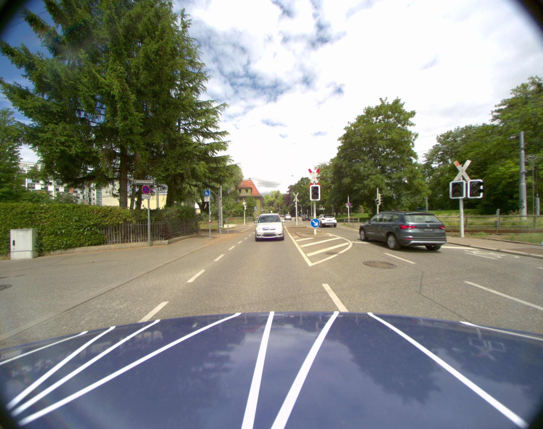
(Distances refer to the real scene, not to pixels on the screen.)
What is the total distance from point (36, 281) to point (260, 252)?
659 cm

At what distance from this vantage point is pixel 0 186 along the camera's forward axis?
2822 centimetres

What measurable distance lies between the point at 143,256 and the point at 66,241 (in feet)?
11.5

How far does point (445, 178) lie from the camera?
44086mm

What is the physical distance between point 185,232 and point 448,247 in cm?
1268

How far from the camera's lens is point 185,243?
10913 mm

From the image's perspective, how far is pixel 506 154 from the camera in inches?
1079

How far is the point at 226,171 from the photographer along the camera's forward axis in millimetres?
14806

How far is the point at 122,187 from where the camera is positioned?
34.8 feet

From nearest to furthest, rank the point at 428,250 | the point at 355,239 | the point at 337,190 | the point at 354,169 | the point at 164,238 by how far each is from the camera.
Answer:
1. the point at 428,250
2. the point at 164,238
3. the point at 355,239
4. the point at 354,169
5. the point at 337,190

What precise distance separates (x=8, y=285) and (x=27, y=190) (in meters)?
42.4

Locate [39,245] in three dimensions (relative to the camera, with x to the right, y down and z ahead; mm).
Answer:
(-9539, 1176, 7799)

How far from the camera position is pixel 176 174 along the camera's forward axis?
10593 millimetres

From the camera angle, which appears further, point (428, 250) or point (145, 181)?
point (145, 181)

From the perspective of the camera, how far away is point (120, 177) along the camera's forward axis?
413 inches

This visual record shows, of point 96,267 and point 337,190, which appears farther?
point 337,190

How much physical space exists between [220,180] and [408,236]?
1426 cm

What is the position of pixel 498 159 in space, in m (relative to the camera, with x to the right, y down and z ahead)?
(30.08, -7.60, 25.40)

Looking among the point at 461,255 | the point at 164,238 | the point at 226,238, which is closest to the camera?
the point at 461,255

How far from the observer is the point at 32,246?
24.9 feet

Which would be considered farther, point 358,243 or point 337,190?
point 337,190

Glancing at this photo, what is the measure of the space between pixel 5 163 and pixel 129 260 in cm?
4017

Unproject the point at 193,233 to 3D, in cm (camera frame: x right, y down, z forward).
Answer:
(-543, 113, 1315)
